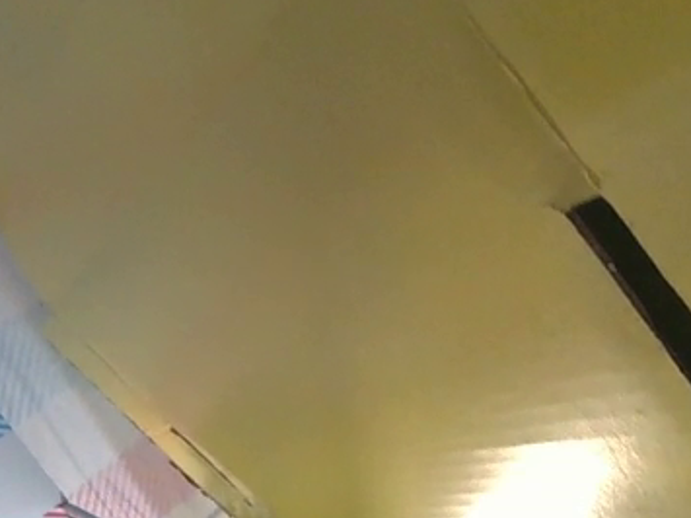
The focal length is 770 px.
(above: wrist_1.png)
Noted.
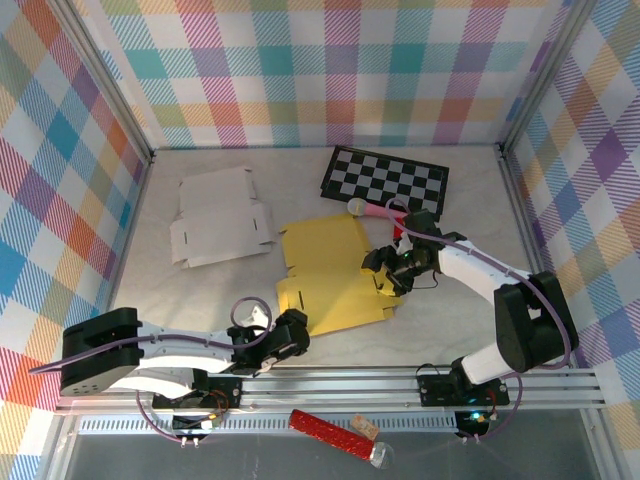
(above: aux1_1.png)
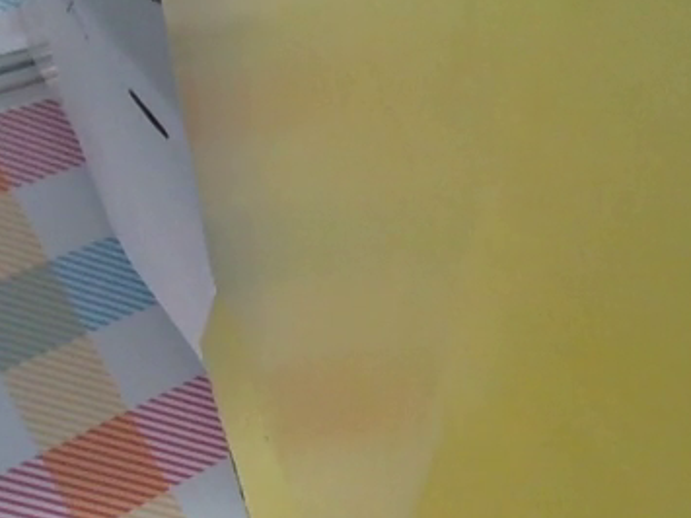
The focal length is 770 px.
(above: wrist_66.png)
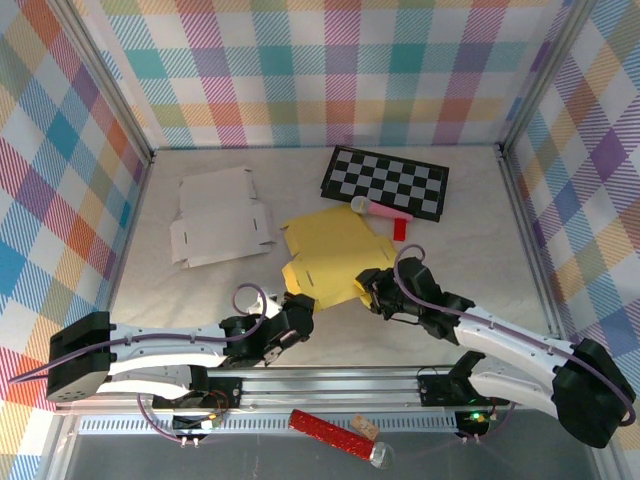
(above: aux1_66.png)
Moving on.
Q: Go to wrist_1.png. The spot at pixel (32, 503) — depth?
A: 0.739 m.
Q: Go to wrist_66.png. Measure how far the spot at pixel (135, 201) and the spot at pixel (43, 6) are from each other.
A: 0.212 m.
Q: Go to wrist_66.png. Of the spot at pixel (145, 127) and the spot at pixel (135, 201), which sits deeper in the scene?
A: The spot at pixel (135, 201).
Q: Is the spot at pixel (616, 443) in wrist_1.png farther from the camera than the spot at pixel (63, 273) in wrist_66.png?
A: Nope.
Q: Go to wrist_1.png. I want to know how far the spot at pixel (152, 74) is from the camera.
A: 0.148 m.
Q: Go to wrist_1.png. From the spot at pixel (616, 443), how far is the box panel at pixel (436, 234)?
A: 0.050 m.
